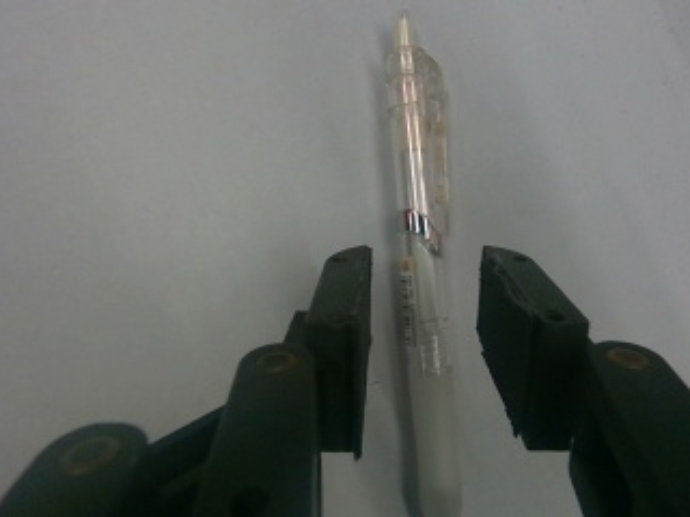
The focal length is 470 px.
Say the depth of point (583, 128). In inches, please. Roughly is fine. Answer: Estimated at 5 inches.
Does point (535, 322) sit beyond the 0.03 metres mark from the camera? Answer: Yes
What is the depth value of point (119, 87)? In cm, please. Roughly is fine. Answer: I'd say 12 centimetres.
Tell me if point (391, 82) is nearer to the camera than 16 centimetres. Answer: Yes
